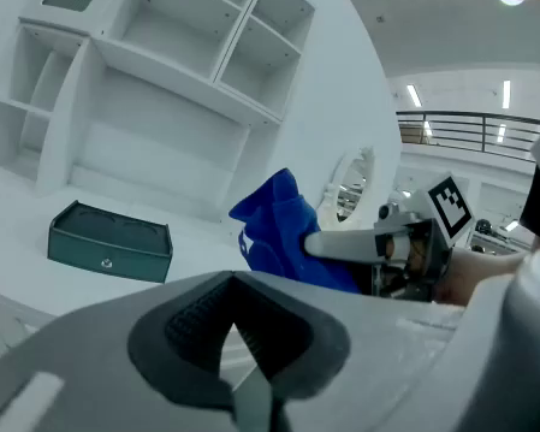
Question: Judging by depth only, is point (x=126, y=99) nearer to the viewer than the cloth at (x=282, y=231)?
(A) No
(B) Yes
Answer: A

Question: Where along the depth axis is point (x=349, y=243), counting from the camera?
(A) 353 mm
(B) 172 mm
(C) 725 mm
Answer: B

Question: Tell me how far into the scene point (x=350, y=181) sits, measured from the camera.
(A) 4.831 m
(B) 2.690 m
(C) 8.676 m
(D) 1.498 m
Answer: D

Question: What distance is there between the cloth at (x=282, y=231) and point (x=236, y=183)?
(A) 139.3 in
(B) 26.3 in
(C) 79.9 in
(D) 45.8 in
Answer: B

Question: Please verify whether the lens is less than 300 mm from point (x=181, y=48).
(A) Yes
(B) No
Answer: B

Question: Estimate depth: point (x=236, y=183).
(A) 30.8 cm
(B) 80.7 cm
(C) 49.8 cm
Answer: B

